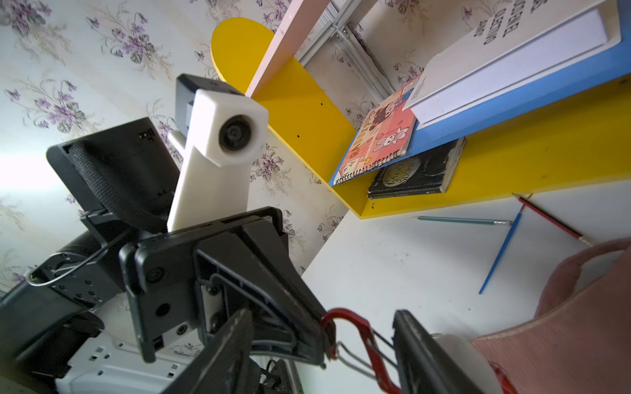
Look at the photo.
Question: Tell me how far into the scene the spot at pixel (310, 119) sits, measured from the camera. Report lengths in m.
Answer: 0.568 m.

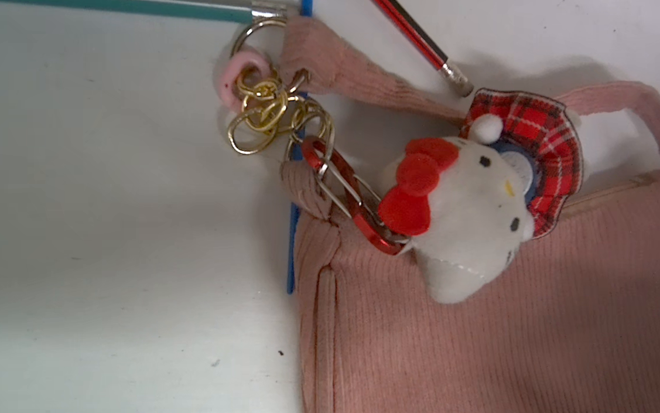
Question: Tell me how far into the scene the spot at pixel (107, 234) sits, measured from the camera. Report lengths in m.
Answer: 0.145 m.

